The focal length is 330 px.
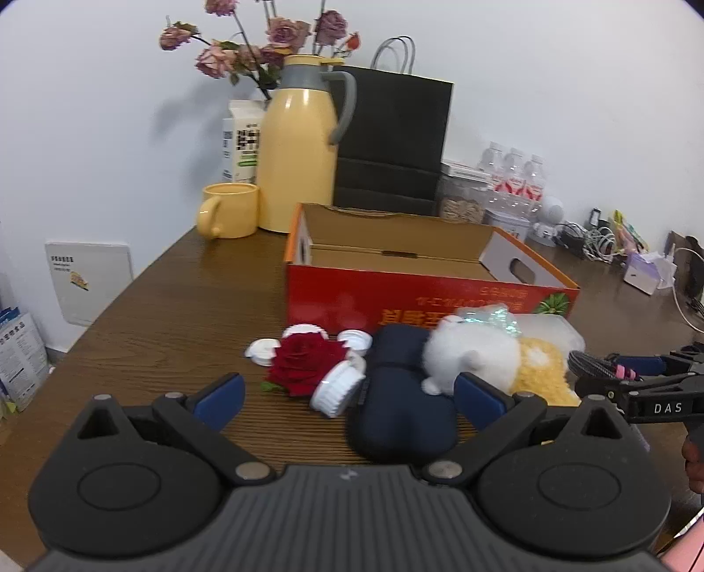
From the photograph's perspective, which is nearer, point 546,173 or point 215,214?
point 215,214

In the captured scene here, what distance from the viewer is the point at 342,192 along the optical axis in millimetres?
665

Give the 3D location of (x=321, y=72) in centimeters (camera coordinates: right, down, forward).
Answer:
(-4.7, -36.6, 45.2)

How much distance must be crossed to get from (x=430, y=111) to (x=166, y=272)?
567 millimetres

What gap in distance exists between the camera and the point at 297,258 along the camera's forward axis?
12.62 inches

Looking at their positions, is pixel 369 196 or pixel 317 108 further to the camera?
pixel 369 196

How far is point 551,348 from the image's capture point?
8.38 inches

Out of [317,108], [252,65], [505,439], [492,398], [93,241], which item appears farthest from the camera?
[93,241]

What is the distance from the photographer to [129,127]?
2.147ft

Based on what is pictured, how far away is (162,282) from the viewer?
0.36m

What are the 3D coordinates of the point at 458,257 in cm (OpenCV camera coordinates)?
(18.4, -6.3, 53.3)

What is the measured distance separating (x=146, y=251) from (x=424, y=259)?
2.561 feet

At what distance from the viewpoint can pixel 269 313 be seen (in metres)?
0.33

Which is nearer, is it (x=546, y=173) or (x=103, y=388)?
(x=103, y=388)

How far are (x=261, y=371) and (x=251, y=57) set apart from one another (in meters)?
0.60

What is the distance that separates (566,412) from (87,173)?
1.12 meters

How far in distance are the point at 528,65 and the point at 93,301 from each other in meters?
1.51

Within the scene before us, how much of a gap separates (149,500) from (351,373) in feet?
0.58

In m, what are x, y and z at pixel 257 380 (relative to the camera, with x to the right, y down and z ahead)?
(-0.073, 0.069, 0.248)

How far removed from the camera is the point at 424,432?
0.19 m

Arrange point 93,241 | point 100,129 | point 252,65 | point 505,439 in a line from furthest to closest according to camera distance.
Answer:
point 93,241 → point 100,129 → point 252,65 → point 505,439

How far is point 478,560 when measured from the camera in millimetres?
35

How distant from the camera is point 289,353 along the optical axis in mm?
228
